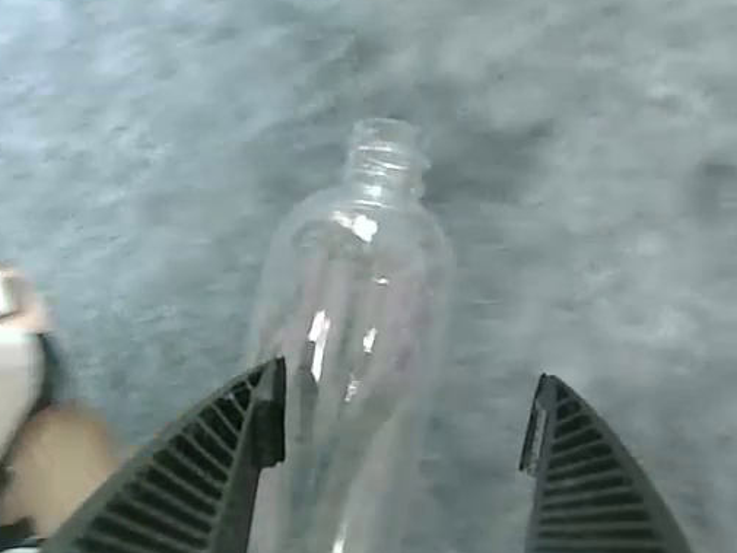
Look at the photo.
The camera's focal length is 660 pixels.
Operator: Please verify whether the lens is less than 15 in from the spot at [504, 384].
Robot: Yes
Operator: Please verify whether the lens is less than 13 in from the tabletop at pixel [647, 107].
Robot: Yes
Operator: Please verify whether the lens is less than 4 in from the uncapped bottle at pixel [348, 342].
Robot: No
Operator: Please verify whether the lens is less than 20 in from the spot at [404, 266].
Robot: Yes
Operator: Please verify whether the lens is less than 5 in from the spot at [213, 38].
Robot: No
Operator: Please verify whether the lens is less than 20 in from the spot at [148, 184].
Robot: Yes
